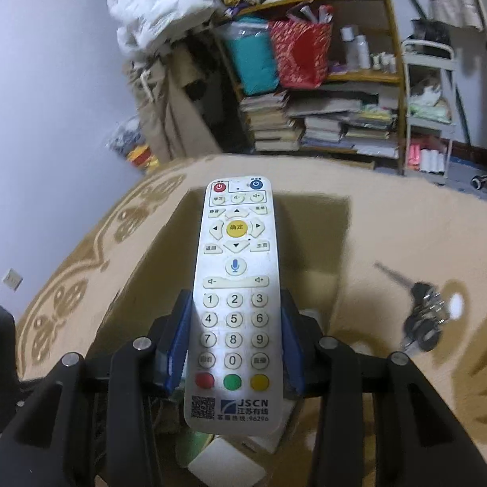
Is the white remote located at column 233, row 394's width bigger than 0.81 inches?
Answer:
yes
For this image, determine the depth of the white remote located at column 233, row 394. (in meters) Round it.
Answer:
about 0.09 meters
